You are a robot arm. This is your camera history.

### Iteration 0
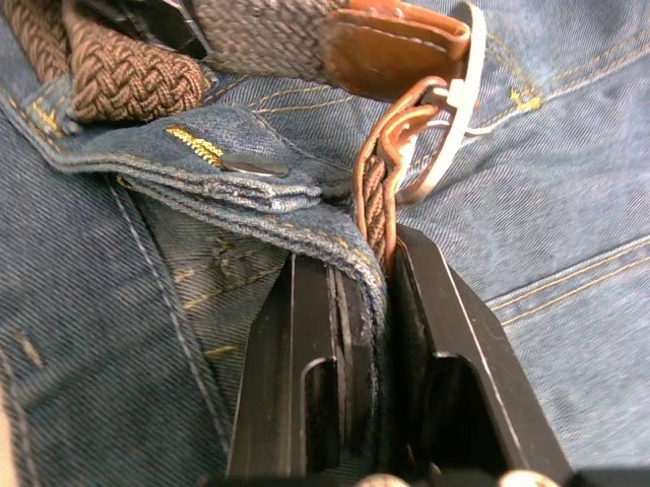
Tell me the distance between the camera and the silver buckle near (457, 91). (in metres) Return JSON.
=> {"answer_m": 0.075}
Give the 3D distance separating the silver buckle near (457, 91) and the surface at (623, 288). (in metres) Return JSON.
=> {"answer_m": 0.105}

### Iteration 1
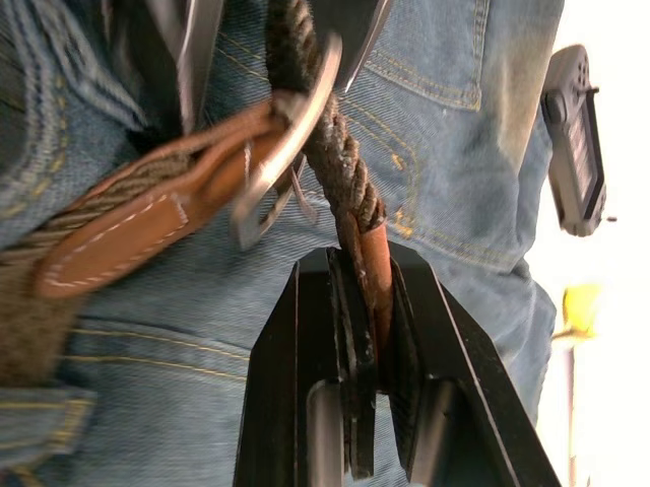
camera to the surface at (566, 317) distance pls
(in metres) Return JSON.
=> {"answer_m": 0.472}
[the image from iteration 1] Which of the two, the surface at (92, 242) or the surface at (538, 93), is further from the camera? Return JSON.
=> {"answer": "surface at (538, 93)"}
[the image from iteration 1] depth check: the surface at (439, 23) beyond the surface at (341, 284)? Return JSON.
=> {"answer": true}
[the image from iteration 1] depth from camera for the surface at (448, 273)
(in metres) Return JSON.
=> {"answer_m": 0.214}
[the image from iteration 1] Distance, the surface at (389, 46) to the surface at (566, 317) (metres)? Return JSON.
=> {"answer_m": 0.429}
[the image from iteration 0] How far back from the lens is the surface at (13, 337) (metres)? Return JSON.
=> {"answer_m": 0.084}
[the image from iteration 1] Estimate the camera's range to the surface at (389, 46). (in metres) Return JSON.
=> {"answer_m": 0.181}
